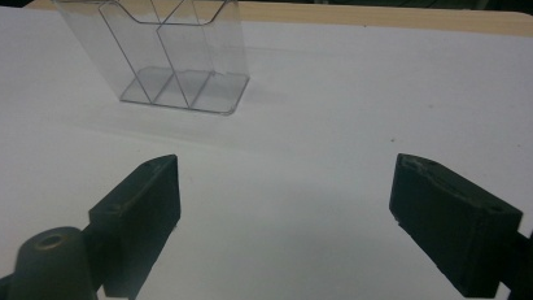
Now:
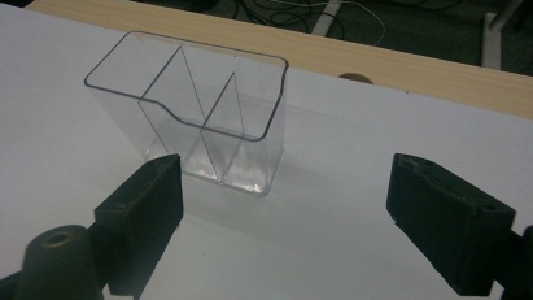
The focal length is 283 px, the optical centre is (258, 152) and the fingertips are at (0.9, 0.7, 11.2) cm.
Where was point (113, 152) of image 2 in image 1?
[91, 98]
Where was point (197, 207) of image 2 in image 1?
[169, 130]
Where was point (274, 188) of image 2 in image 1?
[240, 108]
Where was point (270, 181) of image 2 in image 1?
[236, 102]
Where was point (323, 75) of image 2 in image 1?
[285, 22]
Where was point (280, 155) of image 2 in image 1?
[246, 83]
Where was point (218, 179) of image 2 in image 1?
[187, 106]
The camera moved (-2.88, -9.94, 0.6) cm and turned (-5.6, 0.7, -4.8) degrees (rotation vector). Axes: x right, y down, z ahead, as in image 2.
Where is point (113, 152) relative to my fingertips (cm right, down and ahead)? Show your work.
In image 1: (91, 98)
Lens distortion: small
With the camera's turn undone = (91, 98) rotated by (5.6, -0.7, 4.8) degrees = (88, 54)
Parallax in y = 54 - 152 = -98 px
Pixels from centre = 54 - 152 = -98 px
Depth = (focal length * move down - pixels from centre * move ahead) / parallax = (283 * (-9.94) - (-98) * 0.6) / (-98) = (-2813.02 - (-58.8)) / (-98) = -2754.22 / (-98) = 28.1 cm
Right of the camera = (x - centre x) * depth / focal length = (113 - 258) * 28.1 / 283 = -14.4 cm
Down from the camera = (y - centre y) * depth / focal length = (152 - 152) * 28.1 / 283 = 0.0 cm
Offset = (right, down, depth) - fingertips = (-14.4, 0.0, 28.1) - (0.9, 0.7, 11.2) = (-15.3, -0.7, 16.9) cm
Would closing now pinch that exact spot? no
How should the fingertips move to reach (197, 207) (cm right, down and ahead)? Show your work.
In image 1: (169, 130)
Lens distortion: small
With the camera's turn undone = (169, 130) rotated by (5.6, -0.7, 4.8) degrees = (167, 94)
Parallax in y = 94 - 207 = -113 px
Pixels from centre = 94 - 152 = -58 px
Depth = (focal length * move down - pixels from centre * move ahead) / parallax = (283 * (-9.94) - (-58) * 0.6) / (-113) = (-2813.02 - (-34.8)) / (-113) = -2778.22 / (-113) = 24.6 cm
Right of the camera = (x - centre x) * depth / focal length = (197 - 258) * 24.6 / 283 = -5.3 cm
Down from the camera = (y - centre y) * depth / focal length = (207 - 152) * 24.6 / 283 = 4.8 cm
Offset = (right, down, depth) - fingertips = (-5.3, 4.8, 24.6) - (0.9, 0.7, 11.2) = (-6.2, 4.1, 13.4) cm
Would closing now pinch that exact spot? no
